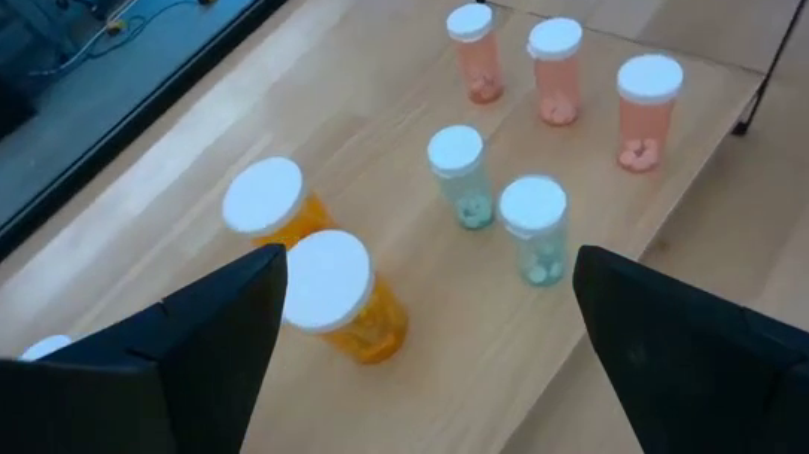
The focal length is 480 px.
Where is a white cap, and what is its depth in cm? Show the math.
Location: (330, 261)
Edges: (325, 330), (334, 229)
Span in pixels = sqrt((334 - 325)^2 + (330 - 229)^2) = 101 px
Actual span: about 4.5 cm
Depth = focal length * actual span / span in pixels = 480 * 4.5 / 101 = 21.4 cm
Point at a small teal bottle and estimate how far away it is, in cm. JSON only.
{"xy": [532, 206], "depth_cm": 19.8}
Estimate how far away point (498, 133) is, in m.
0.303
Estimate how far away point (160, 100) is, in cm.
51.6
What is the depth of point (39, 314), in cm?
40.5
